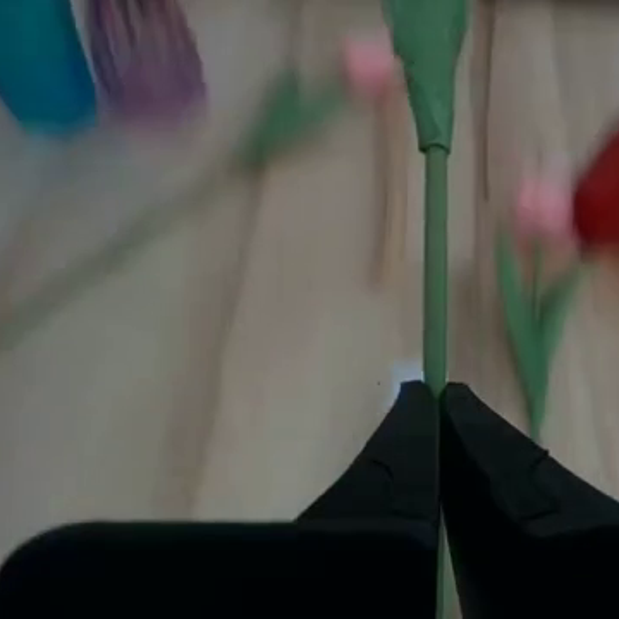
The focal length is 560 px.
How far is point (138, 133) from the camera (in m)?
0.371
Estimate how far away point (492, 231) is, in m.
0.350
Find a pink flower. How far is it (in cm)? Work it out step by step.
Position in the image: (370, 62)
Opposite edges: (364, 36), (378, 96)
Apparent size = sqrt((378 - 364)**2 + (96 - 36)**2) = 62 px
Physical size ~ 4.2 cm
Distance = focal length * physical size / apparent size = 560 * 4.2 / 62 = 37.9 cm
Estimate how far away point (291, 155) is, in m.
0.370
